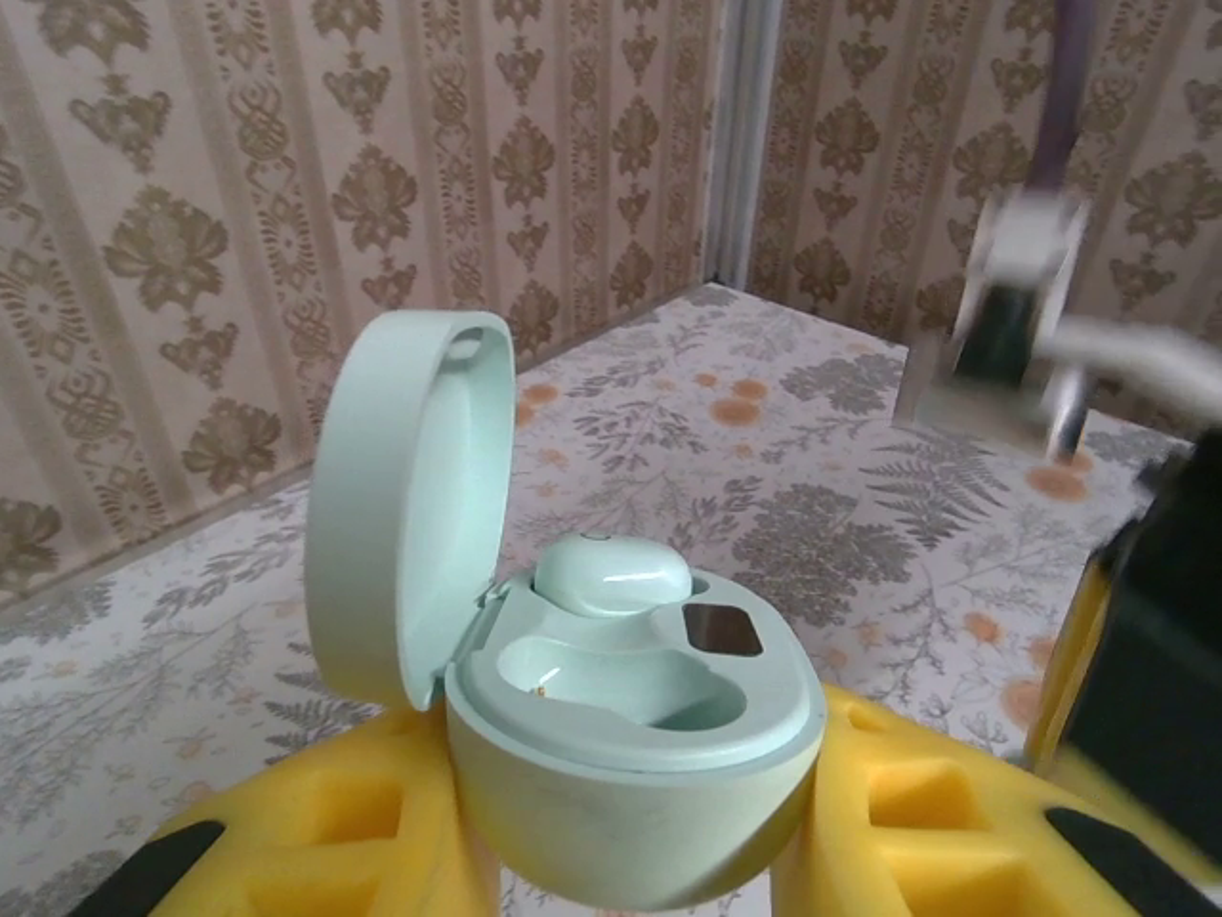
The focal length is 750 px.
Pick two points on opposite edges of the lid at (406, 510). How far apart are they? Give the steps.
True size ≈ 3.5 cm
Edges: (381, 701), (433, 313)
Size in pixels = √((433 - 381)² + (701 - 313)²) = 391 px
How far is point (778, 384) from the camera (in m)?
0.64
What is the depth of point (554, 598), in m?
0.09
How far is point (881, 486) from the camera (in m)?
0.53
